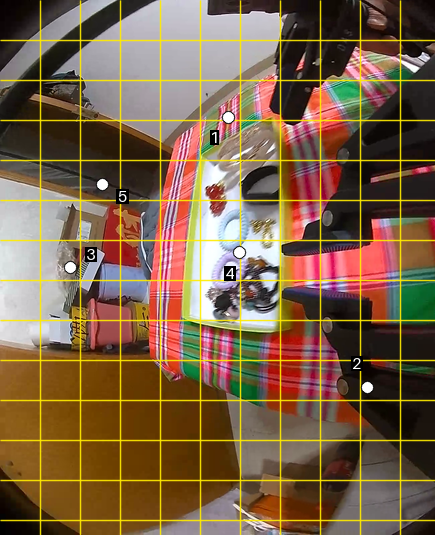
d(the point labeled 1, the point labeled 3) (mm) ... 886
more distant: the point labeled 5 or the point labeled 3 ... point labeled 5
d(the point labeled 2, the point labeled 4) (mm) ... 226
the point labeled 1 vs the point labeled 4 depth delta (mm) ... 85
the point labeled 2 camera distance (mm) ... 52
